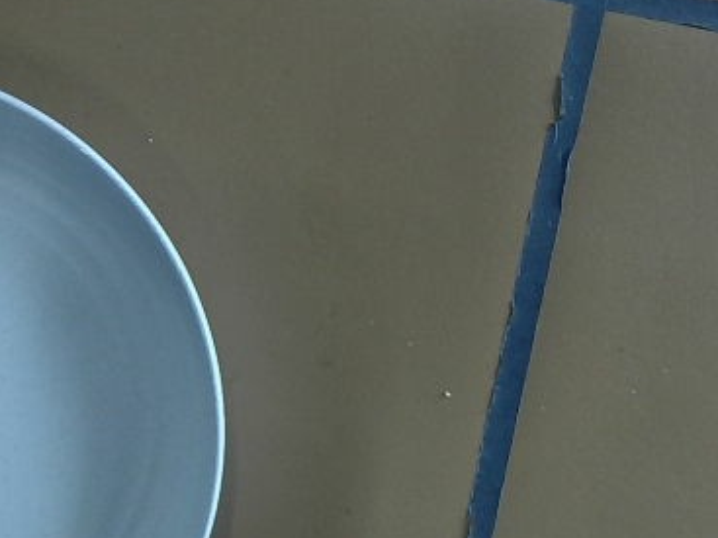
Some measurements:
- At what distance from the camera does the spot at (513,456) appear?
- 30.2 cm
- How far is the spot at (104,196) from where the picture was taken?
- 29.6 cm
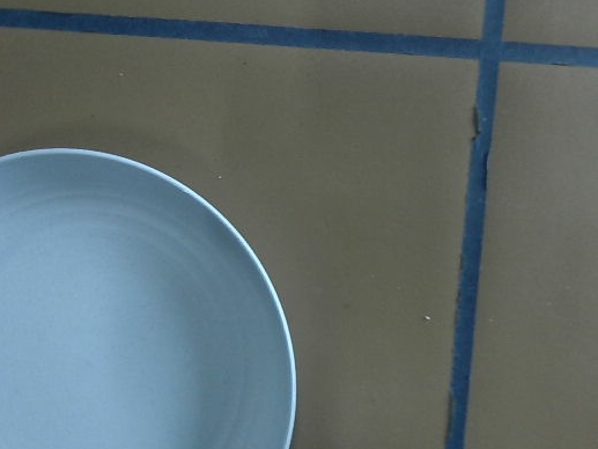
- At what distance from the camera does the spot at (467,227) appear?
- 27.4 cm
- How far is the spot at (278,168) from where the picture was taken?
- 28.1 cm
